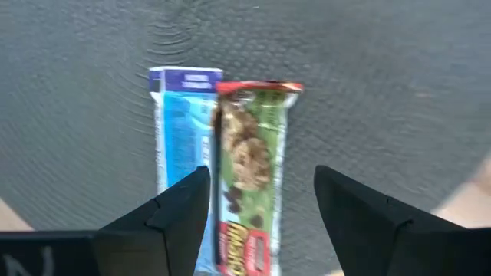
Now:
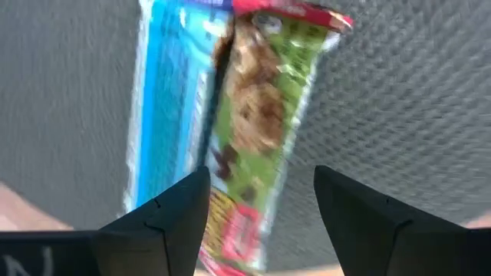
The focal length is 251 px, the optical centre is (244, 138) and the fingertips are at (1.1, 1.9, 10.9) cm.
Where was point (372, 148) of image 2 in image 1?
[344, 167]
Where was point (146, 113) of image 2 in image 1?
[169, 173]
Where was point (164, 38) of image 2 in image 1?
[175, 117]
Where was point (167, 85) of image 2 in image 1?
[181, 150]
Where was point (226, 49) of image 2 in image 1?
[218, 118]
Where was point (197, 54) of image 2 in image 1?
[199, 125]
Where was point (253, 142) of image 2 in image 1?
[251, 180]
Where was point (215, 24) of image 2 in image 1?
[208, 103]
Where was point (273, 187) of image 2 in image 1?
[274, 211]
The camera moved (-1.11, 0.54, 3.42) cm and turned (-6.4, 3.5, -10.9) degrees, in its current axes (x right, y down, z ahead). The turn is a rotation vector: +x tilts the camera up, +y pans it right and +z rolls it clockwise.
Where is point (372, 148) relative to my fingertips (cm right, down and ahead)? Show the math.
Same point in image 1: (344, 167)
Lens distortion: small
Without the rotation = (344, 167) rotated by (6.4, -3.5, 10.9) degrees = (321, 155)
Disparity in x = 321 - 372 = -51 px
Pixels from centre = 321 - 244 = 77 px
Depth = (focal length * move right - pixels from centre * move ahead) / disparity = (251 * (-1.11) - 77 * 3.42) / (-51) = (-278.61 - 263.34) / (-51) = -541.95 / (-51) = 10.6 cm
Right of the camera = (x - centre x) * depth / focal length = (372 - 244) * 10.6 / 251 = 5.4 cm
Down from the camera = (y - centre y) * depth / focal length = (148 - 138) * 10.6 / 251 = 0.4 cm
Offset = (right, down, depth) - fingertips = (5.4, 0.4, 10.6) - (1.1, 1.9, 10.9) = (4.3, -1.5, -0.3) cm
Would the fingertips close on that exact spot? maybe
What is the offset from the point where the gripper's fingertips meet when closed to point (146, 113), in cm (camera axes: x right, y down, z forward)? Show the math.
Same point in image 1: (169, 173)
Lens distortion: small
Without the rotation = (169, 173) rotated by (6.4, -3.5, 10.9) degrees = (150, 129)
Disparity in y = 129 - 113 = 16 px
Pixels from centre = 129 - 138 = -9 px
Depth = (focal length * move down - pixels from centre * move ahead) / disparity = (251 * 0.54 - (-9) * 3.42) / 16 = (135.54 - (-30.78)) / 16 = 166.32 / 16 = 10.4 cm
Right of the camera = (x - centre x) * depth / focal length = (146 - 244) * 10.4 / 251 = -4.1 cm
Down from the camera = (y - centre y) * depth / focal length = (113 - 138) * 10.4 / 251 = -1.0 cm
Offset = (right, down, depth) - fingertips = (-4.1, -1.0, 10.4) - (1.1, 1.9, 10.9) = (-5.2, -2.9, -0.5) cm
Would the fingertips close on that exact spot? no
